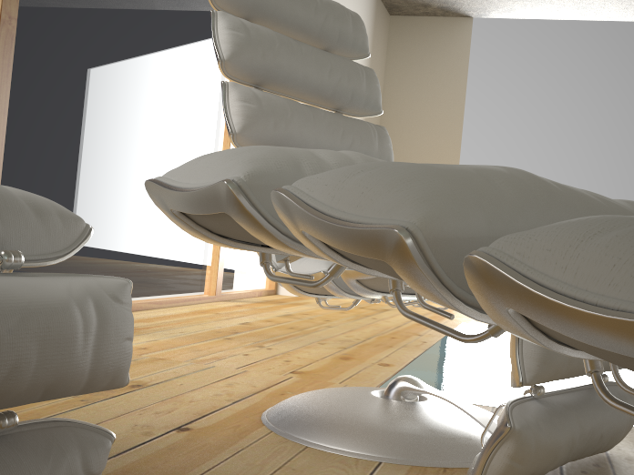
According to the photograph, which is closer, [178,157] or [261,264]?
[261,264]

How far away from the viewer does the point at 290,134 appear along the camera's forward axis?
1.70m

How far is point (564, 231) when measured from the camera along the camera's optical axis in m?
0.36

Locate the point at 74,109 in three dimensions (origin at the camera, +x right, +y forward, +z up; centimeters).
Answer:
(-86, 288, 45)

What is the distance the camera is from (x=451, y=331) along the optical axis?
0.51 meters

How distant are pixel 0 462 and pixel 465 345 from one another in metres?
2.67

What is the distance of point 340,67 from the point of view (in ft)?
6.23

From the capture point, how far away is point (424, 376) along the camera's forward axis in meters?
2.36

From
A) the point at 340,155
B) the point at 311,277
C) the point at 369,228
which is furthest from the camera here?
the point at 311,277

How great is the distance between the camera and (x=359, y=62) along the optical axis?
626 centimetres

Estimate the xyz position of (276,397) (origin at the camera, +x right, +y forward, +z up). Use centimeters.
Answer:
(-9, 185, -36)

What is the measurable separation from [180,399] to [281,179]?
126 cm

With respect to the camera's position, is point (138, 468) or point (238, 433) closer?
point (138, 468)

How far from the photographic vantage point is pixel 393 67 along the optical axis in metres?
7.19

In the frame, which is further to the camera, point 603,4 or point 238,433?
point 603,4

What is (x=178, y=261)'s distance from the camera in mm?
3821

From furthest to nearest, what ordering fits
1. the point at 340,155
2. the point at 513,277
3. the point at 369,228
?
the point at 340,155, the point at 369,228, the point at 513,277

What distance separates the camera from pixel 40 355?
0.74m

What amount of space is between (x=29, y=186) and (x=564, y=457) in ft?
6.53

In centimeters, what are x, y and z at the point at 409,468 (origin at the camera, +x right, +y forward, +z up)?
(15, 135, -39)

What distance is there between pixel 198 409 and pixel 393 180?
1.29 m

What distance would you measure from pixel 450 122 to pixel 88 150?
4574 mm

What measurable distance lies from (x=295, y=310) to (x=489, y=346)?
1.16 meters
